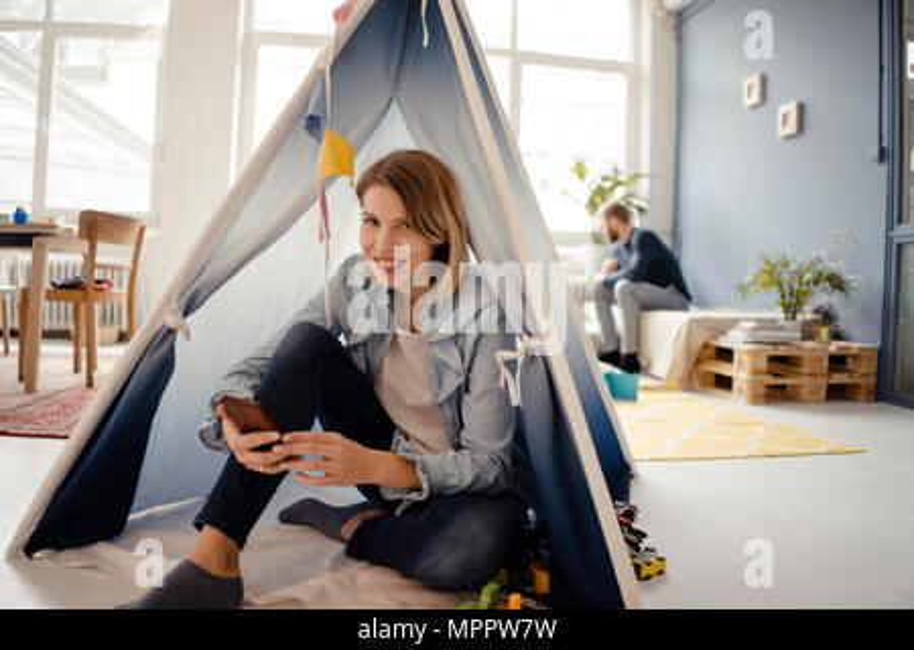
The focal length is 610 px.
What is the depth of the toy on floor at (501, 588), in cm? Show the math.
Edges: (461, 605), (547, 605)
Real size ≈ 13.5 cm
Size in the image = 547 - 461 = 86 px
Distance from the camera = focal length · real size / size in the image = 610 · 13.5 / 86 = 95.8 cm
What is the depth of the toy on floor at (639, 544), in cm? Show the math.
Edges: (628, 503), (653, 578)
Real size ≈ 13.9 cm
Size in the image = √((653 - 628)² + (578 - 503)²) = 79 px
Distance from the camera = focal length · real size / size in the image = 610 · 13.9 / 79 = 107.3 cm
